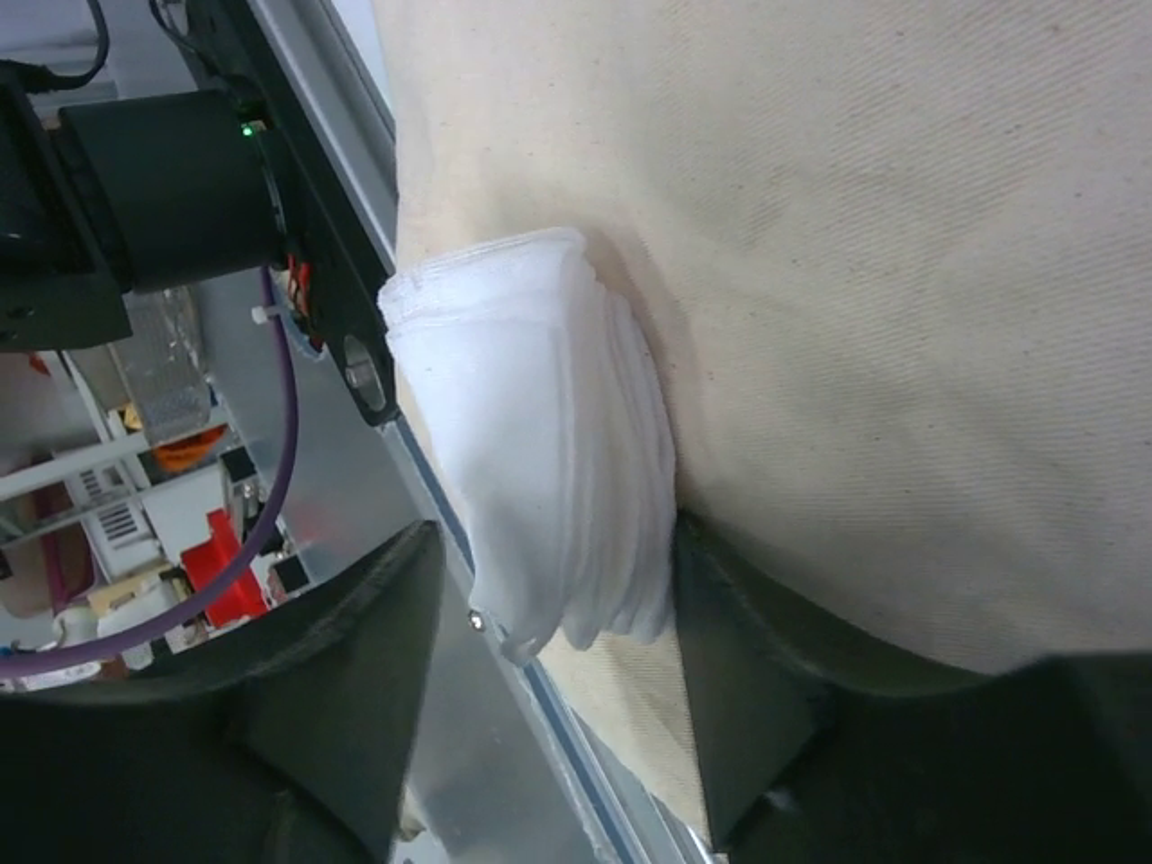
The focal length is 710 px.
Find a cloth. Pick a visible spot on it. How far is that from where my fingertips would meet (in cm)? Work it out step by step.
Where the fingertips would meet: at (554, 529), depth ≈ 14.9 cm
Cloth: at (526, 360), depth ≈ 12.5 cm
Forward = object depth - fingertip depth = 12.5 - 14.9 = -2.4 cm
Right of the fingertips ≈ -0.4 cm
Down from the fingertips ≈ -3.3 cm
Total distance = sqrt(forward^2 + right^2 + down^2) = sqrt((-2.4)^2 + (-0.4)^2 + (-3.3)^2) = 4.1 cm
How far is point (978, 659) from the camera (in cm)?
9.6
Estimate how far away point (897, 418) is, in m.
0.093
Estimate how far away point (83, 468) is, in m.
1.510
